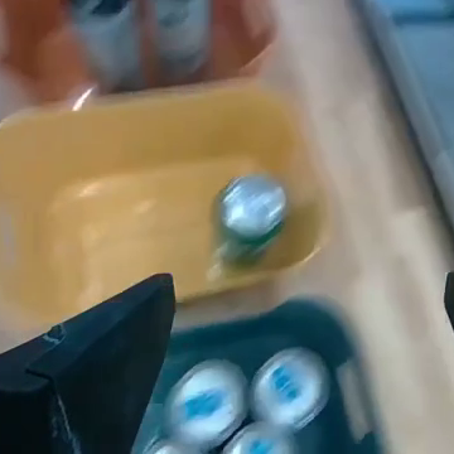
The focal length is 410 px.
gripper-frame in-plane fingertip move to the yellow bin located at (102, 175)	20.6 centimeters left and 5.3 centimeters down.
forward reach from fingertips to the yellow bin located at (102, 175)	34.3 centimeters.
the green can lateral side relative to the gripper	Left.
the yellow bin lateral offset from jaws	20.6 centimeters left.
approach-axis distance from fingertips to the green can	23.9 centimeters.
